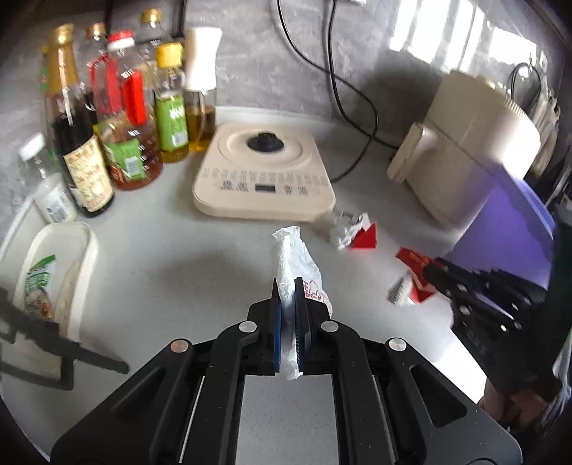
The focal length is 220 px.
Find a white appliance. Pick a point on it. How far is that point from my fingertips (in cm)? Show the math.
Where the fingertips would meet: at (284, 287), depth ≈ 13.1 cm
White appliance: at (259, 171), depth ≈ 27.4 cm
Forward = object depth − fingertip depth = 27.4 − 13.1 = 14.3 cm
Right of the fingertips ≈ -3.3 cm
Down from the fingertips ≈ -11.0 cm
Total distance = √(forward² + right² + down²) = √(14.3² + (-3.3)² + (-11.0)²) = 18.3 cm
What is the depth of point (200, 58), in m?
0.222
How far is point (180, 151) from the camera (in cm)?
30.0
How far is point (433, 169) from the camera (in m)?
0.296
